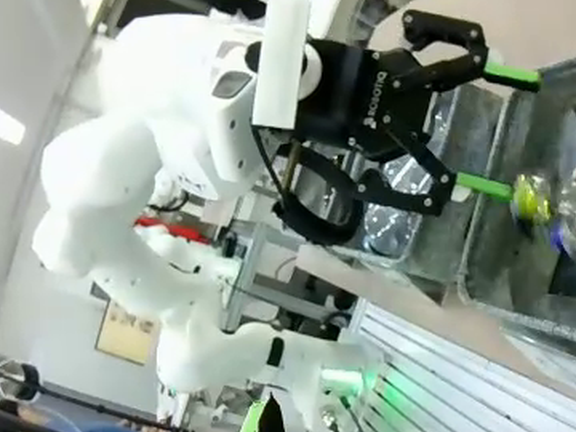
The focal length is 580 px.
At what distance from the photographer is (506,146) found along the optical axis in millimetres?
504

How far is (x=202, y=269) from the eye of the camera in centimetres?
249.5

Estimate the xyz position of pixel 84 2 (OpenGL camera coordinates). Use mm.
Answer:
(-1944, 2021, -5069)

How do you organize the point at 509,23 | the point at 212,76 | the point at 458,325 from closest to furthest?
the point at 212,76 < the point at 458,325 < the point at 509,23

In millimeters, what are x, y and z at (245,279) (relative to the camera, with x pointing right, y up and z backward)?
(-182, -268, -2470)

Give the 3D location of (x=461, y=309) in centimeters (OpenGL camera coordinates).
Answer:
(19.2, -10.3, -62.2)

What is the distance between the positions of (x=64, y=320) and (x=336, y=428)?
4959 millimetres

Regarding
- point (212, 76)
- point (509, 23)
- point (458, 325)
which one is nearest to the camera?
point (212, 76)

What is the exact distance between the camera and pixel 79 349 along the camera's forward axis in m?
5.466

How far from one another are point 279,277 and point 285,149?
237.1cm

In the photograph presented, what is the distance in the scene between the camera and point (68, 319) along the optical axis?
17.709 ft

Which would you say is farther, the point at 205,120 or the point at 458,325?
the point at 458,325

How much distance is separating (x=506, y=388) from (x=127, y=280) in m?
0.589

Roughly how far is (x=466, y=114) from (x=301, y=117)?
29.6 centimetres

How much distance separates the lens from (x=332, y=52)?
0.348m

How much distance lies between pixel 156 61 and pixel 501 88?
17.60 inches

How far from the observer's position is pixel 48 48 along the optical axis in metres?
4.562

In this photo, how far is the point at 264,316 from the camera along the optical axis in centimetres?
254.6

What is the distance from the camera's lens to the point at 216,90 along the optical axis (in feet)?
1.183

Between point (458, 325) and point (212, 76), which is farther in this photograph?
point (458, 325)

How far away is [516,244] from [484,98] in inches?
6.95

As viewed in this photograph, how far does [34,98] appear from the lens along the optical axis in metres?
4.676

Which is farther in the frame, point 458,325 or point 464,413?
point 464,413
